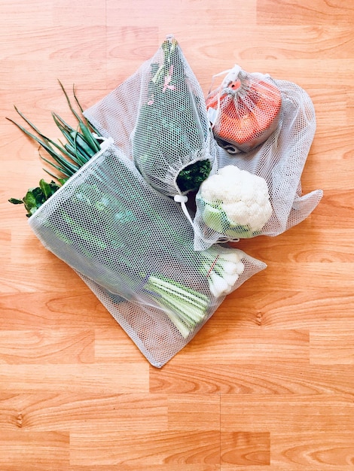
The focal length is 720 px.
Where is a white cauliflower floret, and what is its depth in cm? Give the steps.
Pixel: (235, 202)
Endpoints: (200, 186), (268, 218)
Apparent size = √((268 - 200)² + (218 - 186)²) = 75 px
Real size ≈ 13.0 cm
Distance = focal length · real size / apparent size = 720 · 13.0 / 75 = 124.8 cm
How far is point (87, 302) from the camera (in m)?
1.361
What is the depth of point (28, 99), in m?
1.349
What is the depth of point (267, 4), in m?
1.347
